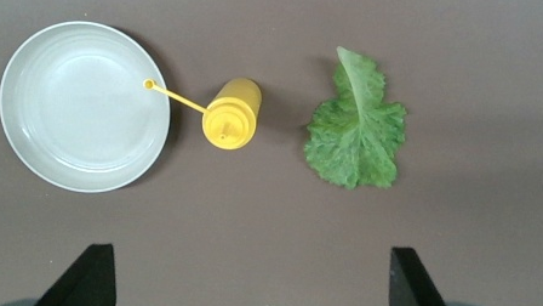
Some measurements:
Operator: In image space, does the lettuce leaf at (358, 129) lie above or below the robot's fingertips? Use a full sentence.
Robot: The lettuce leaf at (358, 129) appears above the robot's fingertips in the 2D image.
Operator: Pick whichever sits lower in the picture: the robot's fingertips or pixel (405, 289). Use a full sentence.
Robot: In the picture, pixel (405, 289) appears lower than the robot's fingertips.
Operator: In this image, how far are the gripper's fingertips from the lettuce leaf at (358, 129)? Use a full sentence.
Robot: The lettuce leaf at (358, 129) sits 0.38 metres from the gripper's fingertips.
